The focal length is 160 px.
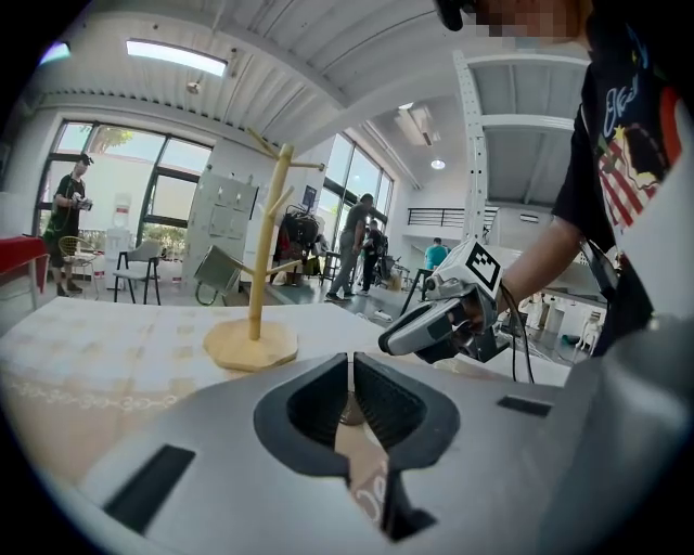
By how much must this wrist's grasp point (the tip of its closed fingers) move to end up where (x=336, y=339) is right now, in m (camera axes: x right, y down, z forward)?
(-0.037, 0.090, 0.228)

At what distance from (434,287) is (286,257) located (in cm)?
297.3

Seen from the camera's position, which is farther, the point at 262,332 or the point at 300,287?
the point at 300,287

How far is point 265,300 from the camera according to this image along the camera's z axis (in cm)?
203.7

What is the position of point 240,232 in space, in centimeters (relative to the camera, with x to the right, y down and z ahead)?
(-175.4, -65.6, 228.8)

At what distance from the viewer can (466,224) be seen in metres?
0.35

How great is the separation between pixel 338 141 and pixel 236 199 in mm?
3623

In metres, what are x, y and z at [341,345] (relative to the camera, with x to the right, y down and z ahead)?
(-0.019, 0.146, 0.317)

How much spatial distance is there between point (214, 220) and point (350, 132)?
451.6cm

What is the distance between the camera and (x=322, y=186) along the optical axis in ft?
12.85

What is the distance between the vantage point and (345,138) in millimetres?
4166

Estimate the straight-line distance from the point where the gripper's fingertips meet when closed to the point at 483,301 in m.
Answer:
0.16

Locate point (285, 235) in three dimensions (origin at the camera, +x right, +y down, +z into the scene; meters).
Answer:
(-1.222, -0.717, 2.942)

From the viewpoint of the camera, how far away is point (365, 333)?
40.5 cm

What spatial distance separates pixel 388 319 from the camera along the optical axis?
6.715ft

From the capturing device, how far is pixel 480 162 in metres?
0.32

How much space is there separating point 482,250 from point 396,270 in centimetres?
632.7

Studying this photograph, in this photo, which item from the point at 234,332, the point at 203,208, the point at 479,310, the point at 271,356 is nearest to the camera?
the point at 479,310

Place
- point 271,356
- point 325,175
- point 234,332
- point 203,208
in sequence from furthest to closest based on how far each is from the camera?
point 325,175
point 203,208
point 234,332
point 271,356

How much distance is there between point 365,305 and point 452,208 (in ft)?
18.45

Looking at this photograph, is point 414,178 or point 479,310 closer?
point 479,310

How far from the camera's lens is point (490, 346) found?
166 millimetres

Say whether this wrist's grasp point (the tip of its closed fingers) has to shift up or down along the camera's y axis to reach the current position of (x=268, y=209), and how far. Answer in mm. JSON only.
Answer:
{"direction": "up", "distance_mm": 151}

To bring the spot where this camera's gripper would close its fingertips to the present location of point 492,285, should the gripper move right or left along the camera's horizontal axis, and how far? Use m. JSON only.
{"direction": "right", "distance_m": 0.169}

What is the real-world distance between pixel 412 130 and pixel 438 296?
6.20m

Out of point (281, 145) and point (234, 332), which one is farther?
point (281, 145)

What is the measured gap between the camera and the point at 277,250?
114.34 inches
